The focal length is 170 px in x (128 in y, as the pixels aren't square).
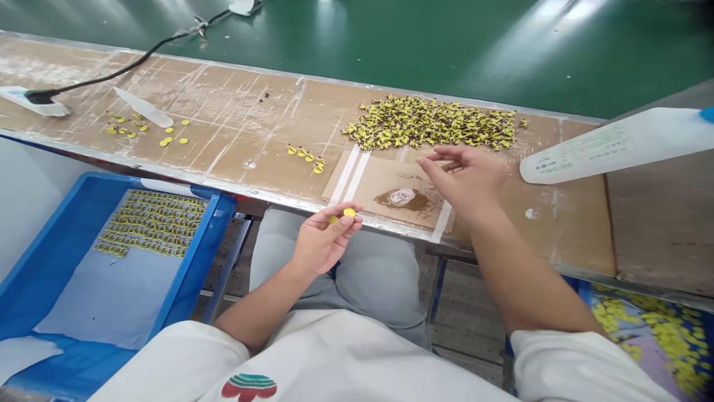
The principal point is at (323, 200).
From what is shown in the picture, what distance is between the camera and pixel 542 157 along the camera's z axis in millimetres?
300

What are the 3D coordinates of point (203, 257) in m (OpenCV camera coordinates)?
(-0.337, 0.215, 0.492)

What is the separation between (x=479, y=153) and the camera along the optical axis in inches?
8.76

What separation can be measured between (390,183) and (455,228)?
0.504 ft

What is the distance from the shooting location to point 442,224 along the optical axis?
12.17 inches

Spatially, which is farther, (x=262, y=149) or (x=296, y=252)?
(x=262, y=149)

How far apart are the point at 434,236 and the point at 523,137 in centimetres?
34.2

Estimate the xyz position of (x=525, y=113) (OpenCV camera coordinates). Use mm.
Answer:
(435, -244, 374)

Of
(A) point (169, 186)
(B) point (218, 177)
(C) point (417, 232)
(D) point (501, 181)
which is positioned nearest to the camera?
(D) point (501, 181)

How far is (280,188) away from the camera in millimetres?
350

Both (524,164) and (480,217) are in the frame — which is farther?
(524,164)

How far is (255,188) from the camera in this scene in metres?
0.353

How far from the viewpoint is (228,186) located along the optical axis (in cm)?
36.1

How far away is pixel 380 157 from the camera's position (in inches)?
14.17

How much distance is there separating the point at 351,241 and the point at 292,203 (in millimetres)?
190

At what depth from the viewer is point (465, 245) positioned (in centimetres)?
30.1

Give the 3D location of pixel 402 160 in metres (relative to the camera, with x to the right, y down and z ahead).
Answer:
(0.161, -0.105, 0.355)

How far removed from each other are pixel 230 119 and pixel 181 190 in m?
0.292

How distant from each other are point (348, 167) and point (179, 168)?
0.359m

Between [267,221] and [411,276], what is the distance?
35.4 cm

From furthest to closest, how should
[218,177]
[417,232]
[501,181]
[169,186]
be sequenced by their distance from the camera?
[169,186] > [218,177] > [417,232] > [501,181]

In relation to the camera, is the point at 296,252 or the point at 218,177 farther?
the point at 218,177

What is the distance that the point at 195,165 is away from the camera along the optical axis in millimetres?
374
